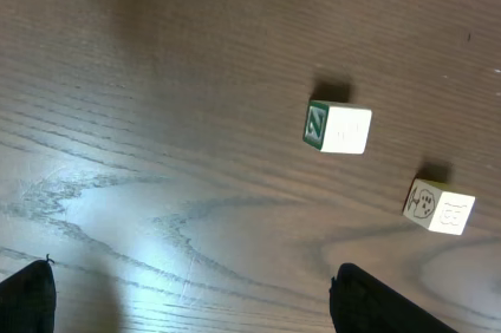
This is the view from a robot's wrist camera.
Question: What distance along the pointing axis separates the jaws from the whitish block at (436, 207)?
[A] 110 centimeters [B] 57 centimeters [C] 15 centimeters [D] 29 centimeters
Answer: [C] 15 centimeters

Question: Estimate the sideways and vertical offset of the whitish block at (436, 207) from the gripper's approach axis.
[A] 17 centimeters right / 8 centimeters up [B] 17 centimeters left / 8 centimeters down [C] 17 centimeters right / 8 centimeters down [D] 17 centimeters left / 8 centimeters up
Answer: [C] 17 centimeters right / 8 centimeters down

